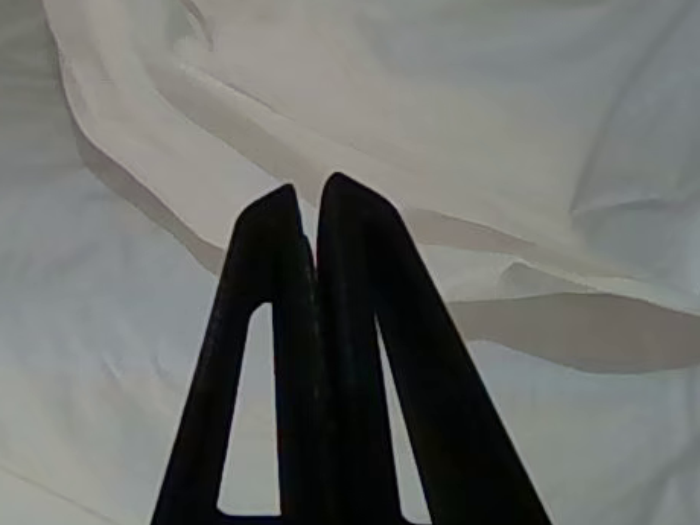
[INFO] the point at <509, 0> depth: 29.8 centimetres
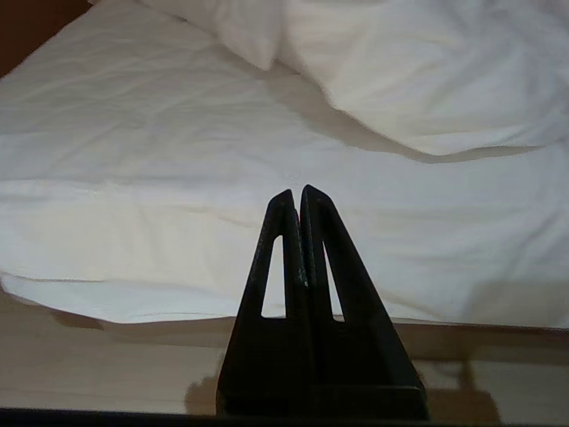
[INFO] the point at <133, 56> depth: 74.6 centimetres
